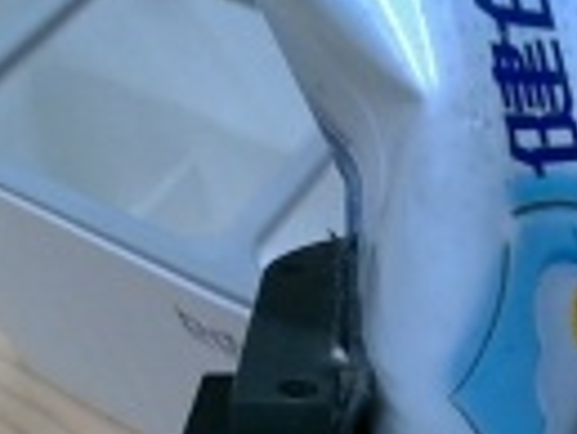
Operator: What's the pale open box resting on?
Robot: The pale box is resting on a light wood-look surface.
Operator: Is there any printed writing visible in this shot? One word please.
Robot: Yes
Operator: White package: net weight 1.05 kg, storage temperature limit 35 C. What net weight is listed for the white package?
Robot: The white package's net weight is listed as 1.05 kg.
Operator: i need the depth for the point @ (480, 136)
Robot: Roughly 7.7 cm
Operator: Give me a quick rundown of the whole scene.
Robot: A shiny white package with dark blue characters and a light blue graphic fills the right side, right up against a black gripper-like part at the bottom. Behind them on the left is a pale open-topped box on a light wood-look surface. The image is fairly blurry.
